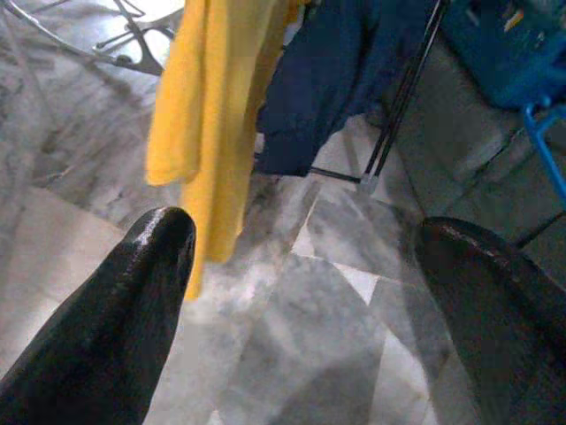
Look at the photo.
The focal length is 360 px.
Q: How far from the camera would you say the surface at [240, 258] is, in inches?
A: 35.2 in.
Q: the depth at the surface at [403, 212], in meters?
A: 1.177 m.
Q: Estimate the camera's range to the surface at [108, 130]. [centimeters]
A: 101.7 cm.
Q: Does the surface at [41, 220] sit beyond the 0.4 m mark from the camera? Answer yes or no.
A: Yes.
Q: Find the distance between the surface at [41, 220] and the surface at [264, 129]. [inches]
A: 25.0 in.
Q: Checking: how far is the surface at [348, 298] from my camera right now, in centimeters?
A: 91.8 cm.
